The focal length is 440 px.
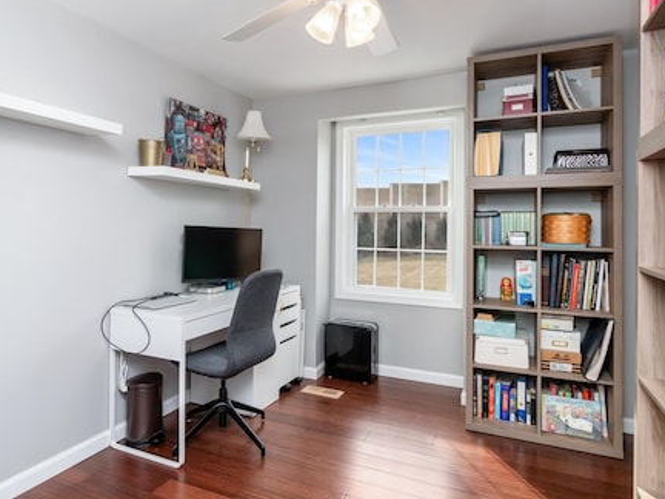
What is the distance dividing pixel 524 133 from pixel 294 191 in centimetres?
173

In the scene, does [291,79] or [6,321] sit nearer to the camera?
[6,321]

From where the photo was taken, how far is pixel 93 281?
2342 mm

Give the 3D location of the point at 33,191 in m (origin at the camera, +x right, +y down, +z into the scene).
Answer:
(-1.46, -0.28, 1.98)

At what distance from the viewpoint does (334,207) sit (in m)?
3.95

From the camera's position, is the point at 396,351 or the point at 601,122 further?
the point at 396,351

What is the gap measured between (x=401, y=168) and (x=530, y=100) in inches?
45.2

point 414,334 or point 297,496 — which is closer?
point 297,496

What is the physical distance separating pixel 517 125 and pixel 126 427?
308cm

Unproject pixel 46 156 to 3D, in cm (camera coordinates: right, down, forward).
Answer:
(-143, -46, 204)

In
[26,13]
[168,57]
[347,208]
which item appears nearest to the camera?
[26,13]

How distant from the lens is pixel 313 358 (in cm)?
376

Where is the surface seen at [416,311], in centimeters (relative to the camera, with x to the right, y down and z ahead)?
(65, 49, 374)

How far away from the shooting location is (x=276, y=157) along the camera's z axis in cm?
378

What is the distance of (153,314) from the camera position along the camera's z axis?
231 cm

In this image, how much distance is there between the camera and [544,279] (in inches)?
114

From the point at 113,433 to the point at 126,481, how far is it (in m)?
0.40

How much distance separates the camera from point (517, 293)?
9.78 feet

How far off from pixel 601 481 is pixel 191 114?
10.4ft

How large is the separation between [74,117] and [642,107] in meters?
2.25

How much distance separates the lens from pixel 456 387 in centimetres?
365

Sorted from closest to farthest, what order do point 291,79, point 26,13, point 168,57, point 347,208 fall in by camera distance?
point 26,13, point 168,57, point 291,79, point 347,208

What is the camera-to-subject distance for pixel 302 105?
3.70m
